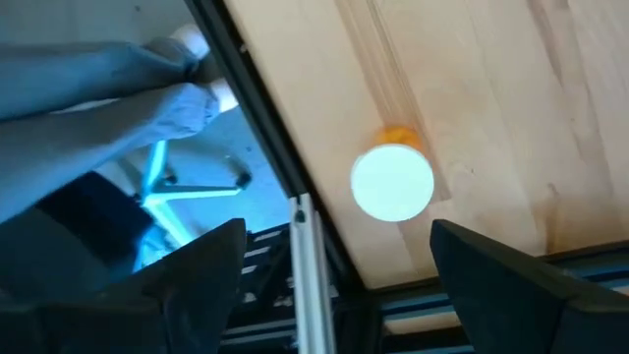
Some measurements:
* **the white cap at pixel (394,179) z distance from camera:** 6.7 inches
* **the spot at (126,55) range from camera:** 29.6 inches
* **depth to the spot at (428,171):** 6.5 inches
* **Euclidean distance the white cap at pixel (394,179) to the spot at (218,180):** 43.8 inches
* **direct distance the spot at (428,171)–the spot at (456,283):** 3.2 inches
* **deeper of the spot at (456,283) and the spot at (81,17):** The spot at (81,17)
* **Distance (the spot at (319,141), the spot at (126,55)):** 28.8 inches
* **range the spot at (81,17) to the spot at (109,127):** 29.0 inches
